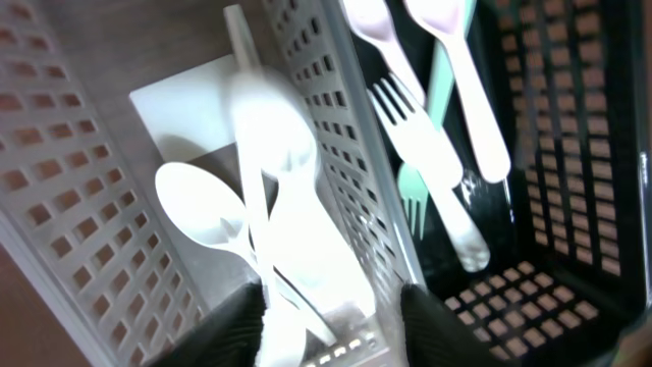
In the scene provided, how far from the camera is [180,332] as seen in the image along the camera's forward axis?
0.574 feet

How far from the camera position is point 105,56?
0.17m

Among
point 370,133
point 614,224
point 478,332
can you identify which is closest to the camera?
point 370,133

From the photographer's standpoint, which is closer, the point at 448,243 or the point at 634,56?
the point at 634,56

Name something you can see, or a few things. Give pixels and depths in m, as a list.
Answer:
- mint fork (411, 189): 0.205 m
- black perforated basket (571, 153): 0.184 m
- blurred white spoon (273, 133): 0.171 m
- white fork (433, 162): 0.203 m

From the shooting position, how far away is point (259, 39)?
18.0 cm

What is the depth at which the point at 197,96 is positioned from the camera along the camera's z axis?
18.0cm

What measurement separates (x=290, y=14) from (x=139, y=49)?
0.287 ft

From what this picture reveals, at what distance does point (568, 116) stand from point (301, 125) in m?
0.14

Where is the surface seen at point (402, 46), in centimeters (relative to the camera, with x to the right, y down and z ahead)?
(4.3, -8.0, 19.1)

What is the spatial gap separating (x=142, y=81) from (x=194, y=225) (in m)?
0.08

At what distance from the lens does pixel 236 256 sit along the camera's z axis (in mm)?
211

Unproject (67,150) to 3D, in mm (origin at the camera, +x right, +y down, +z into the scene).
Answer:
(-116, -15, 145)

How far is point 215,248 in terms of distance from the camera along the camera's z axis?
0.21m

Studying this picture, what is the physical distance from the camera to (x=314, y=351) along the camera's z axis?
0.23 metres

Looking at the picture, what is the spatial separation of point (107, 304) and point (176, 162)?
0.269ft

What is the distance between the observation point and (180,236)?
7.92 inches

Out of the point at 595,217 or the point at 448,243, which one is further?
the point at 448,243
